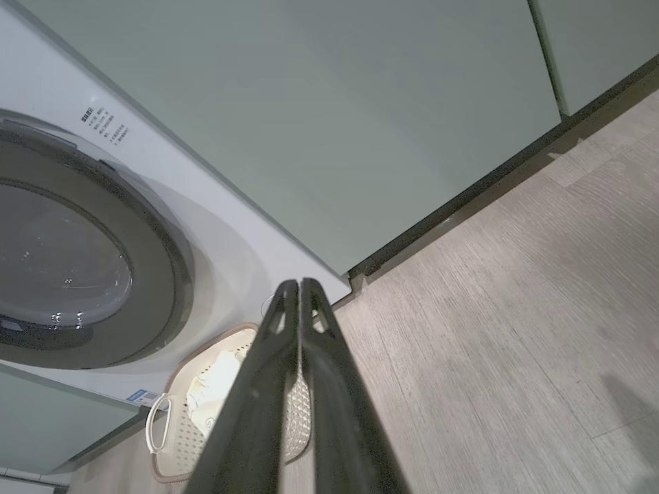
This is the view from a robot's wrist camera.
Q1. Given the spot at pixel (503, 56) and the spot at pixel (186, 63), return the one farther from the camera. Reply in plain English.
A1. It would be the spot at pixel (503, 56).

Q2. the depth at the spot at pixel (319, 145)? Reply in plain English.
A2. Around 0.442 metres.

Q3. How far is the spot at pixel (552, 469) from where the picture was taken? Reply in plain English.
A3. Looks like 0.378 metres.

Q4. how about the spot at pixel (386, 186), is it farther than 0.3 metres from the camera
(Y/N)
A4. Y

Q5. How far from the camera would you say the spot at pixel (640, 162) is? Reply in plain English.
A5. I'd estimate 0.502 metres.

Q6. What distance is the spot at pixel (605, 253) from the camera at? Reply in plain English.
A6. 0.464 metres or so.

